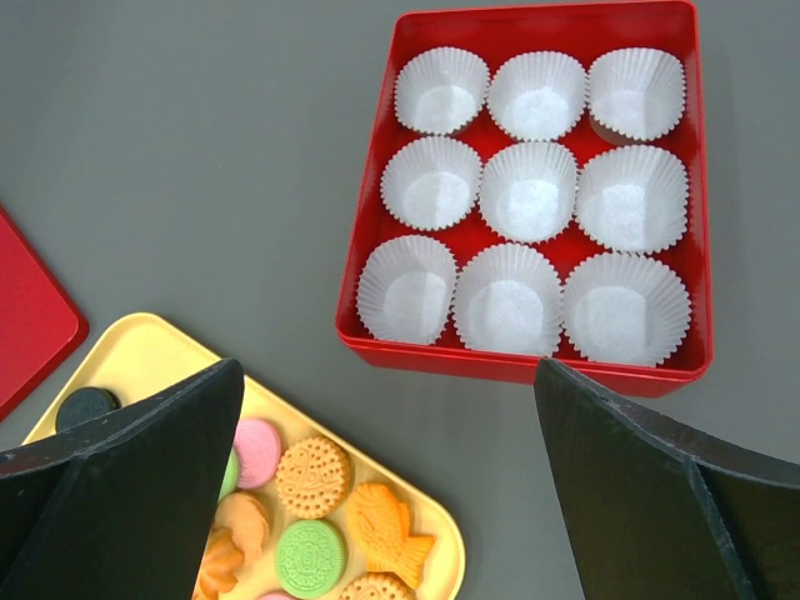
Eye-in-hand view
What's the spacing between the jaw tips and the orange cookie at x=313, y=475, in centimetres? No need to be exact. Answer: ~18 cm
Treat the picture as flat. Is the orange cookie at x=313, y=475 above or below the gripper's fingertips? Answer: below
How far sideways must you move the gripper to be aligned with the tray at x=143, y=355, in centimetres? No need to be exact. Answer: left by 19 cm
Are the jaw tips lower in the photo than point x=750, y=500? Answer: no
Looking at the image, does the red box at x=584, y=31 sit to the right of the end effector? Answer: yes
